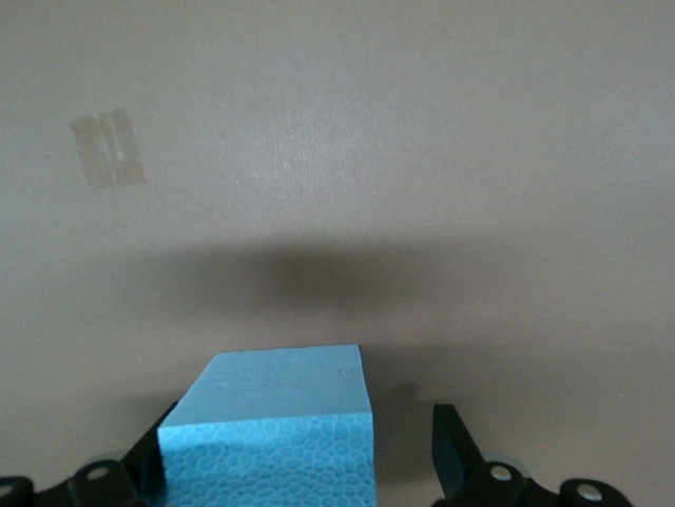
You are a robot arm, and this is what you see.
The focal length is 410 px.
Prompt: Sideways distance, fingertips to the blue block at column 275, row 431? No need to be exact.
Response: left 8 mm

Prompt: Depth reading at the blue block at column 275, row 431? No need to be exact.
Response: 114 mm

